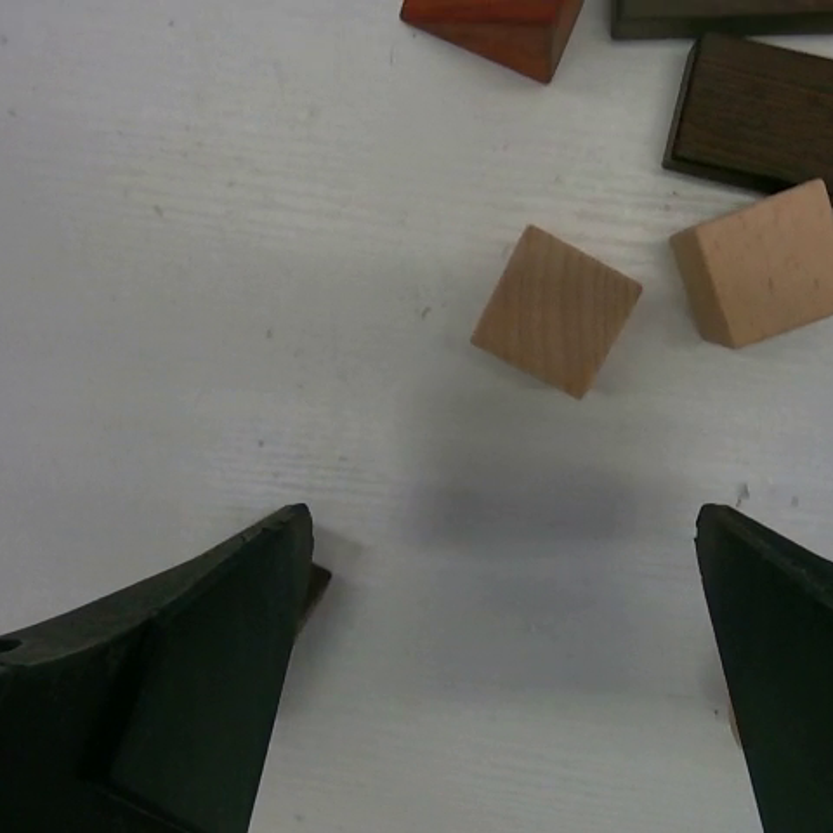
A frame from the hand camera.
Operator: If a cloth is pulled across the picture starting from the left edge, which gets covered first: the light tan block located at (559, 308) or the small light tan cube located at (764, 268)?
a: the light tan block
b: the small light tan cube
Robot: a
Operator: To push the dark brown notched block located at (771, 120) out of the shot without it ever being centred, should the camera turn left or right?
a: left
b: right
Robot: a
Operator: Suppose the dark brown notched block located at (771, 120) gets packed so it sits right over the light tan block located at (559, 308). In the photo, does the dark brown notched block located at (771, 120) move left or right?
a: right
b: left
Robot: b
